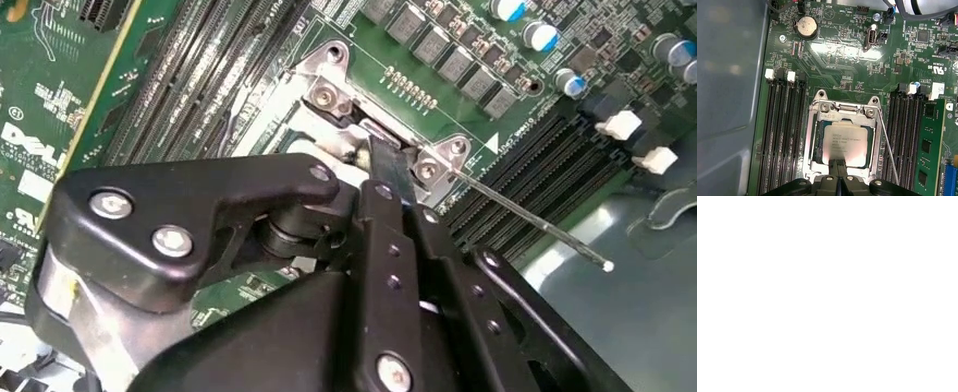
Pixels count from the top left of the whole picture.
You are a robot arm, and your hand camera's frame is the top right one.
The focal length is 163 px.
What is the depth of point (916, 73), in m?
0.17
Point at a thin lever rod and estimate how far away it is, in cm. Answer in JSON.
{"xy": [890, 151], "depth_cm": 16.4}
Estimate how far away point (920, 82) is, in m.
0.17
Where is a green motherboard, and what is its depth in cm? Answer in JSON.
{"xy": [832, 61], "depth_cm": 16.8}
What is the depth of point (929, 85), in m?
0.17
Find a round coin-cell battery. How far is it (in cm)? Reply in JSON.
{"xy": [807, 27], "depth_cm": 16.1}
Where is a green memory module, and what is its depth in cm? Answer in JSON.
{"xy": [926, 151], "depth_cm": 14.8}
